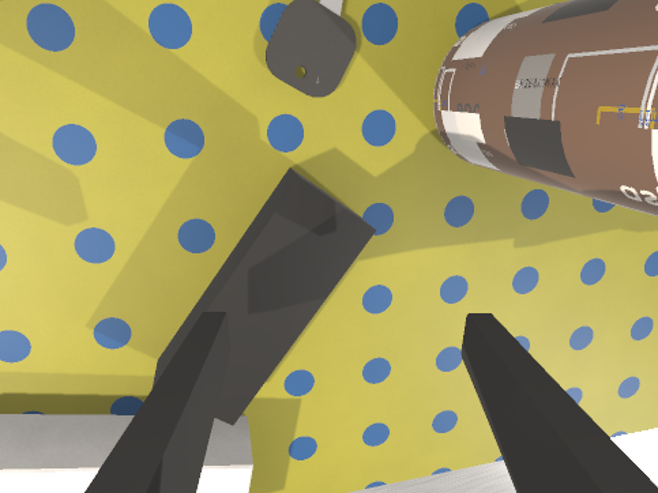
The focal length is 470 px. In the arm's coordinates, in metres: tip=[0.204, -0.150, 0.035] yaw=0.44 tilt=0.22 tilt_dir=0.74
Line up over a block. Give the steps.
Block: at (275, 283)
Going straight down, the gripper lands at: (315, 277)
Offset right in the image ≈ -0.019 m
Offset up in the image ≈ 0.008 m
Image right, in the arm's axes = (cos(yaw), sin(yaw)) = (cos(0.44), sin(0.44)) = (0.905, 0.426)
Image up, in the arm's axes = (-sin(yaw), cos(yaw)) = (-0.426, 0.905)
Move = offset right * image right + offset up * image up = -0.019 * (0.905, 0.426) + 0.008 * (-0.426, 0.905) = (-0.021, -0.001) m
New position = tip + move = (0.204, -0.150) + (-0.021, -0.001) = (0.183, -0.151) m
Length of the move = sqrt((-0.021)^2 + (-0.001)^2) = 0.021 m
Lined up before the move (within 0.02 m)? 0.021 >= 0.02, so no
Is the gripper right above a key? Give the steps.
Key: at (319, 30)
Going straight down, the gripper lands at: (315, 277)
Offset right in the image ≈ 0.000 m
Offset up in the image ≈ 0.091 m
Image right, in the arm's axes = (cos(yaw), sin(yaw)) = (cos(0.44), sin(0.44)) = (0.905, 0.426)
Image up, in the arm's axes = (-sin(yaw), cos(yaw)) = (-0.426, 0.905)
Move = offset right * image right + offset up * image up = 0.000 * (0.905, 0.426) + 0.091 * (-0.426, 0.905) = (-0.039, 0.082) m
New position = tip + move = (0.204, -0.150) + (-0.039, 0.082) = (0.165, -0.068) m
Length of the move = sqrt((-0.039)^2 + 0.082^2) = 0.091 m
Lined up (within 0.02 m)? 0.091 >= 0.02, so no
